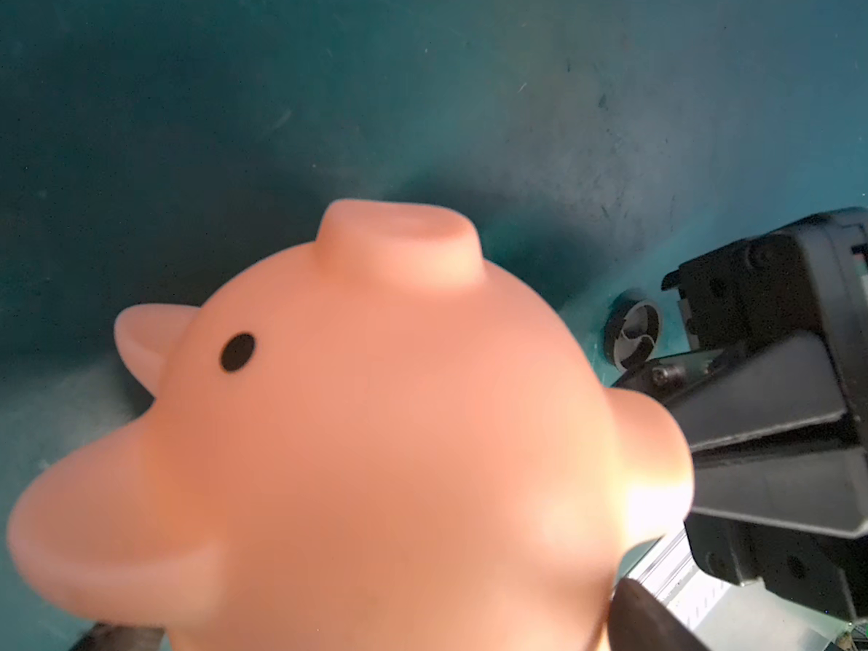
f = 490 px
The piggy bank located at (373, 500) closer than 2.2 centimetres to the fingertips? nope
